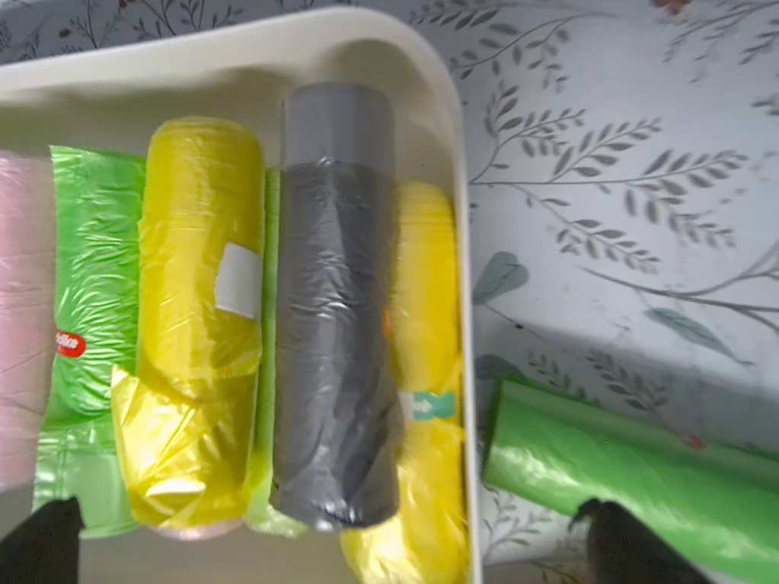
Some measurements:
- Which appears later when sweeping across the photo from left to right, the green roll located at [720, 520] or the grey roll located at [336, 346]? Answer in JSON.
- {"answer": "the green roll"}
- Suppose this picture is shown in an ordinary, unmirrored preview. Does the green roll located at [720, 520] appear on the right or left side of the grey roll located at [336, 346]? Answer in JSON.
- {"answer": "right"}
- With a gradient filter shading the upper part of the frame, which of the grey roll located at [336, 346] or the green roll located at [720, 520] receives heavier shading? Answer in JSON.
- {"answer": "the grey roll"}
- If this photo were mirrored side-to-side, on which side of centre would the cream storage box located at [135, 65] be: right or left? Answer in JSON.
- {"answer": "right"}
